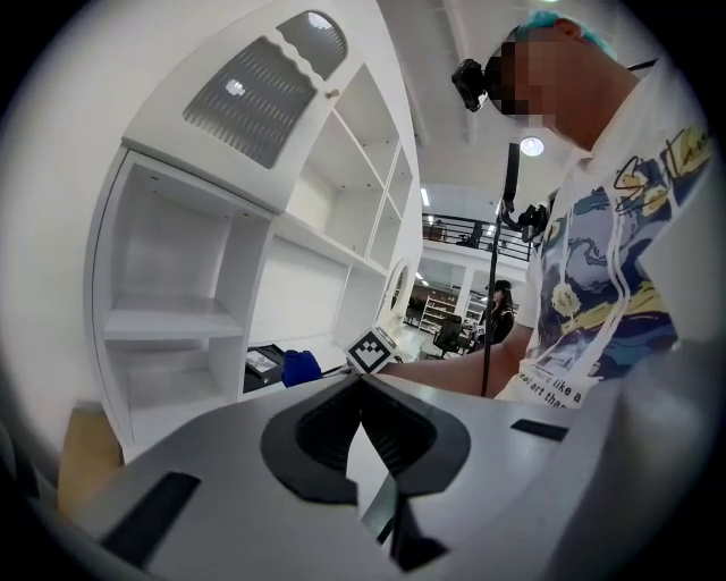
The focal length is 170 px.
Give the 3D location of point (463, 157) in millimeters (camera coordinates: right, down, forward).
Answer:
(2727, -3559, 3465)

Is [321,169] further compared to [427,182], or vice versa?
[427,182]

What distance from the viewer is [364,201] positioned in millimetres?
657

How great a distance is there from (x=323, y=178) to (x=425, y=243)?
3878 mm

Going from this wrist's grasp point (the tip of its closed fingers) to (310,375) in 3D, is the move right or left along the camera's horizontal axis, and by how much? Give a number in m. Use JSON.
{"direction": "left", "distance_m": 0.101}

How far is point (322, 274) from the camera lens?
0.800 meters

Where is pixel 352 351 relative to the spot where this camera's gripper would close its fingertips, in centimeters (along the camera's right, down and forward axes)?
(-2.2, 4.4, 15.5)

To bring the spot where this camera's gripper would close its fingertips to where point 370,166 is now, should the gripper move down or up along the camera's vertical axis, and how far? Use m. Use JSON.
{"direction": "up", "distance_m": 0.476}

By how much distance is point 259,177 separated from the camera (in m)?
0.239

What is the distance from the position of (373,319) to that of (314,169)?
2.467 ft

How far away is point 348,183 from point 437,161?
4877 millimetres

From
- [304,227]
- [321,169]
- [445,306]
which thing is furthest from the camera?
[445,306]

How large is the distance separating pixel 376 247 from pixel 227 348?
77.5 cm

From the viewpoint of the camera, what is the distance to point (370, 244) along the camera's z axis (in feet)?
2.146

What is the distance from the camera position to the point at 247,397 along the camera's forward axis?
15.33 inches

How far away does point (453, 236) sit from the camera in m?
4.467

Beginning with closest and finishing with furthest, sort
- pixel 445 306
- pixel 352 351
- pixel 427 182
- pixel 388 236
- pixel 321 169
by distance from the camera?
pixel 352 351 → pixel 321 169 → pixel 388 236 → pixel 427 182 → pixel 445 306

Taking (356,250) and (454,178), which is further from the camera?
(454,178)

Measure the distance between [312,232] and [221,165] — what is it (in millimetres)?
238

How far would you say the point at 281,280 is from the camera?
62.0 centimetres

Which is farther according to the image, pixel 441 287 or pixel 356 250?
pixel 441 287

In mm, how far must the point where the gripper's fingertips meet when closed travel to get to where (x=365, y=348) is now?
161

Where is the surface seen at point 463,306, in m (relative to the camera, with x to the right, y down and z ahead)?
(2.456, 0.393, 3.736)

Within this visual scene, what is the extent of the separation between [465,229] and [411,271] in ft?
11.809

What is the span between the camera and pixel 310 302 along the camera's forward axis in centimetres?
77.9

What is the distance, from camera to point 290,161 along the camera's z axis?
0.899 ft

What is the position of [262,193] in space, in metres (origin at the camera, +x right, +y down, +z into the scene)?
(-0.173, -0.172, 0.254)
